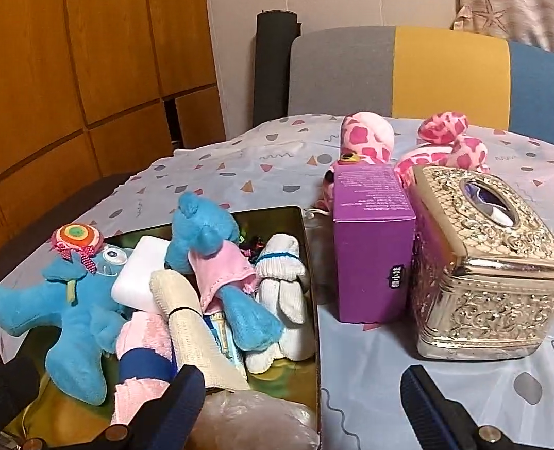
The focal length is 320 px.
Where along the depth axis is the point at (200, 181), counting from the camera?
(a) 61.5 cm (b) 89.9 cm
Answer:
a
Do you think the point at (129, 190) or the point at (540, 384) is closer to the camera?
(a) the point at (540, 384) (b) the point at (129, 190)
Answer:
a
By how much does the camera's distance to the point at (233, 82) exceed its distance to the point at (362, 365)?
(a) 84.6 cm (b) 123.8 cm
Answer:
b
